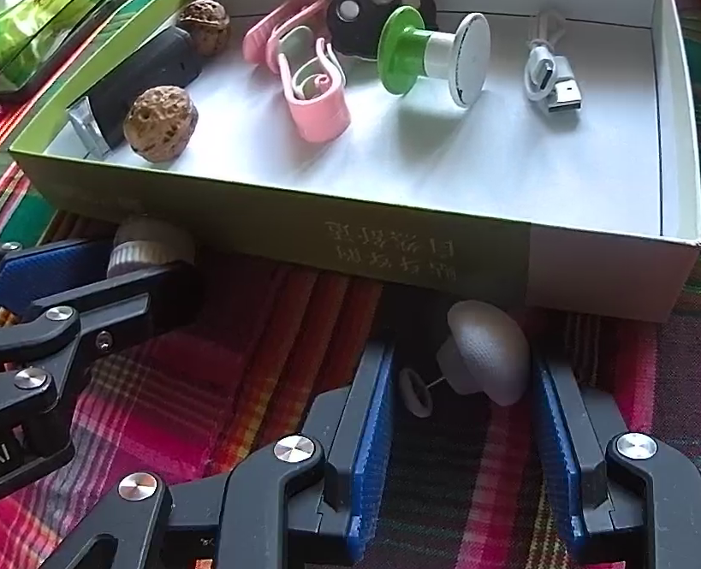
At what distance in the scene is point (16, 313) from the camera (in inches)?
5.59

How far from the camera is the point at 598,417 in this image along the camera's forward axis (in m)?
0.085

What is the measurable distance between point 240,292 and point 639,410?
0.383 ft

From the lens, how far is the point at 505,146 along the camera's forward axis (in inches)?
6.43

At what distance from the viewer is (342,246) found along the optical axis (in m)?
0.137

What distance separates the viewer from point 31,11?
33.6 cm

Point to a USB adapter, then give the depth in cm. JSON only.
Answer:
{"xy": [552, 77], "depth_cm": 15.7}

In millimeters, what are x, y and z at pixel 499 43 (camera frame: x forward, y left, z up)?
(193, -59, 99)

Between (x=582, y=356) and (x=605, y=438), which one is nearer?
(x=605, y=438)

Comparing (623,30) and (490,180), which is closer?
(490,180)

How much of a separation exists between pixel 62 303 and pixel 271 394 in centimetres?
6.0

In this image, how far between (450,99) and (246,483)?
15.2cm

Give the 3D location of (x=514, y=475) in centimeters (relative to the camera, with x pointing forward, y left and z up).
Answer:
(11.3, -3.6, -4.5)

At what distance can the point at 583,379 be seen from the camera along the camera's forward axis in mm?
119

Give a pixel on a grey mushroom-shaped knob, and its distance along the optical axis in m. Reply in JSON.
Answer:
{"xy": [490, 348], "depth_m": 0.106}

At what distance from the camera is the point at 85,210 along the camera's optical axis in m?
0.192

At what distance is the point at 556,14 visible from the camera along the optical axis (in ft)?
0.609

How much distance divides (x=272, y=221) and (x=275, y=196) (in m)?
0.012

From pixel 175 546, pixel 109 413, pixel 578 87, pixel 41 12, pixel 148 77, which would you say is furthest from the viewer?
pixel 41 12
